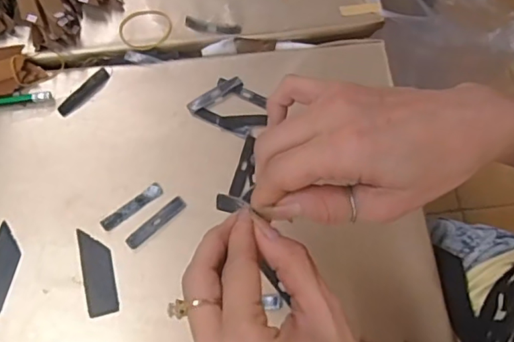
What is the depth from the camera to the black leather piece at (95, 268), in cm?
40.7
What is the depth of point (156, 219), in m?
0.42
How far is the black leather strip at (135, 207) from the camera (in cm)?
42.3
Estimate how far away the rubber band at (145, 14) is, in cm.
48.0
